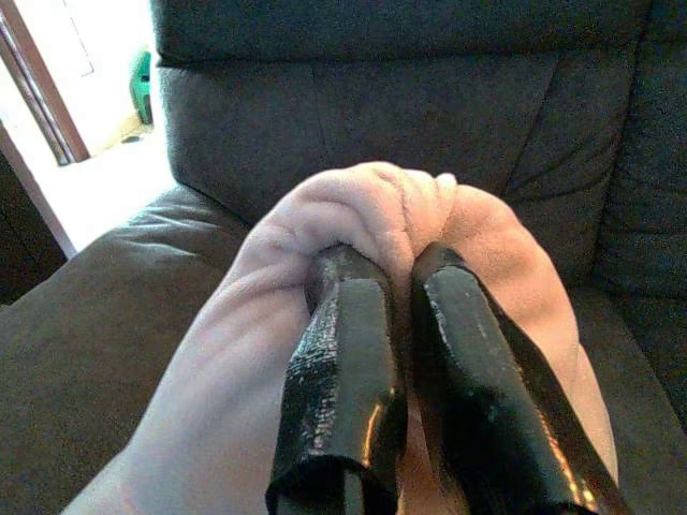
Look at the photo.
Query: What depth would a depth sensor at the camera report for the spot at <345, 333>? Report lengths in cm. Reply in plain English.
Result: The z-distance from the camera to the spot at <345, 333> is 6.2cm.
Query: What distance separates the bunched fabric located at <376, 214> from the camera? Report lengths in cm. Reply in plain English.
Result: The estimated depth of the bunched fabric located at <376, 214> from the camera is 9.4cm.
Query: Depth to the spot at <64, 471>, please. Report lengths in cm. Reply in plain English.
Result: In this image, the depth of the spot at <64, 471> is roughly 34.3cm.
